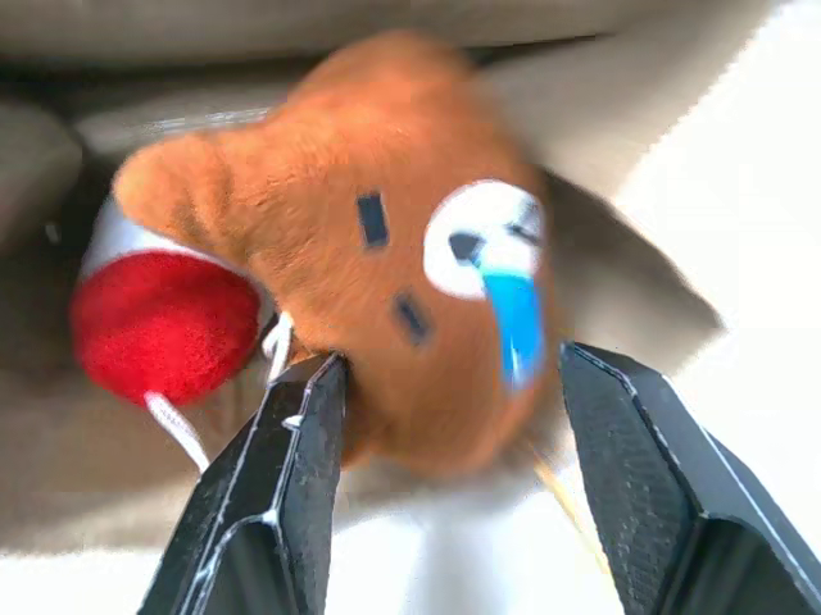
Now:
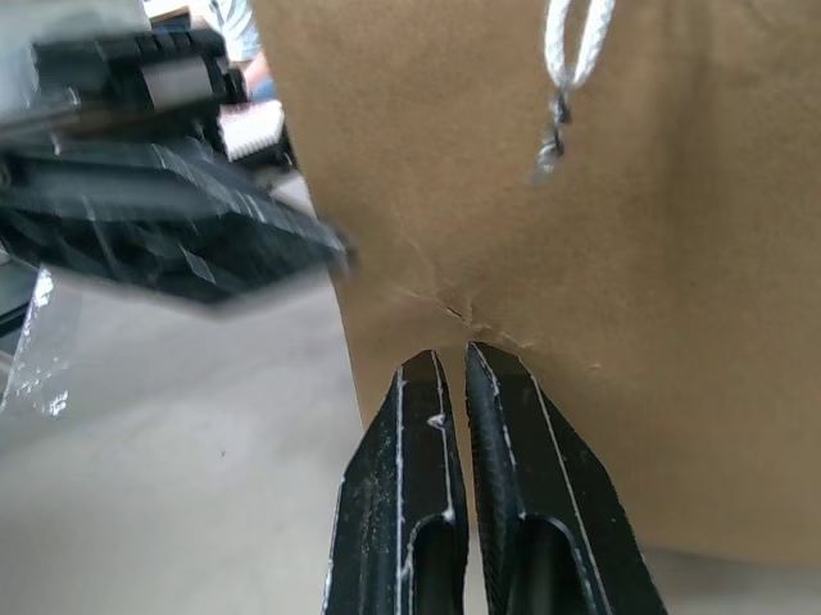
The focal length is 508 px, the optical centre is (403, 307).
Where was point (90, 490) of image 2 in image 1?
out of view
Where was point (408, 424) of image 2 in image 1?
on the gripper
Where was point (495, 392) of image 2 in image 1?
on the gripper
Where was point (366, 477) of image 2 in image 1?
on the gripper
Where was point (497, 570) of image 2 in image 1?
on the gripper
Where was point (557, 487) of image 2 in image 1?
on the gripper
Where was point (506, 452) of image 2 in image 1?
on the gripper
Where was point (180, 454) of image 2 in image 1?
out of view
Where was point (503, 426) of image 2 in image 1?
on the gripper
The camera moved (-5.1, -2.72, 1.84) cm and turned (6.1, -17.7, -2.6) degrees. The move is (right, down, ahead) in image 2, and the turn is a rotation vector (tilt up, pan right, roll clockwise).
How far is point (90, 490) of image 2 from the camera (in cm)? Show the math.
In image 1: out of view, so can't triangulate
Depth by eye ≈ 19.5 cm
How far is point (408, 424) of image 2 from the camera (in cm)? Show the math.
In image 1: it moves with the camera, so can't triangulate
Depth by eye ≈ 7.0 cm
